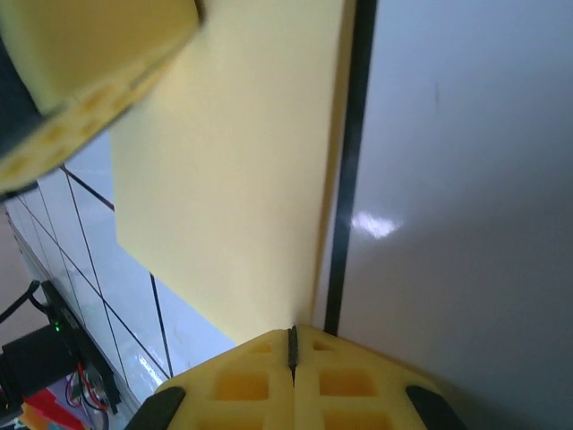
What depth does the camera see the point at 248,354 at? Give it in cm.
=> 7.6 centimetres
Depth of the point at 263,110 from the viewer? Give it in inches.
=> 3.0 inches
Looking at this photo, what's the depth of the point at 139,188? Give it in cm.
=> 13.9 centimetres
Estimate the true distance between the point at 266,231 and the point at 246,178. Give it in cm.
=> 1.4 centimetres
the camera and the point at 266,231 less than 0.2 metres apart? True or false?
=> True
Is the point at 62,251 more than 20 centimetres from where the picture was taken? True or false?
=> True
